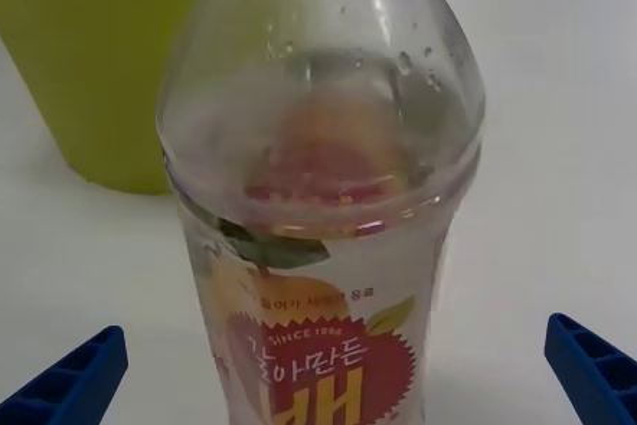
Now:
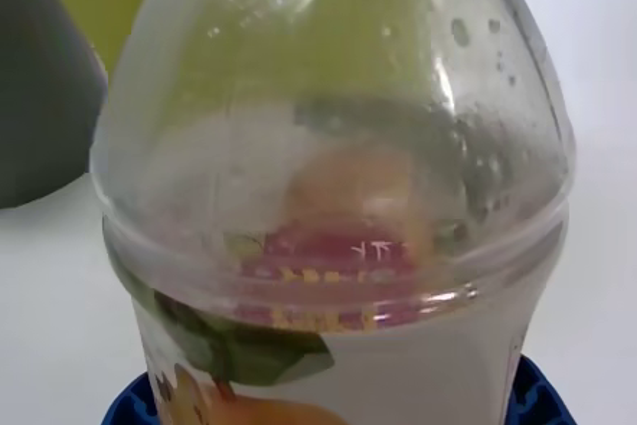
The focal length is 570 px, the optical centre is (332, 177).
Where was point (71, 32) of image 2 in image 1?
out of view
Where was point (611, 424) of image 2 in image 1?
[501, 270]
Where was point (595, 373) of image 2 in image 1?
[481, 232]
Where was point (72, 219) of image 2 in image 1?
out of view
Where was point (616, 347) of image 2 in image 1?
[497, 210]
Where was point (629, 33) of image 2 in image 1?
out of view
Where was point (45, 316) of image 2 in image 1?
out of view
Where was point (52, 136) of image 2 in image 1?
out of view
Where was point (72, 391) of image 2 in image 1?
out of view
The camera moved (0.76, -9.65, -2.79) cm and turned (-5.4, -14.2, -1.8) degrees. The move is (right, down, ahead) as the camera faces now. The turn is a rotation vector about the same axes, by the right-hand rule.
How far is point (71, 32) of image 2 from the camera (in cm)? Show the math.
Match in image 1: out of view, so can't triangulate
Depth by eye ~ 43.2 cm
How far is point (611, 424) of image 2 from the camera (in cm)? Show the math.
Match in image 1: (501, 270)
Lens distortion: small
Corrected for the turn = (501, 270) rotated by (5.4, 14.2, 1.8) degrees = (665, 231)
Disparity in y = 231 - 424 = -193 px
Pixels from centre = 231 - 177 = 54 px
Depth = (focal length * move down - pixels from centre * move ahead) / disparity = (570 * (-9.65) - 54 * (-2.79)) / (-193) = (-5500.5 - (-150.66)) / (-193) = -5349.84 / (-193) = 27.7 cm
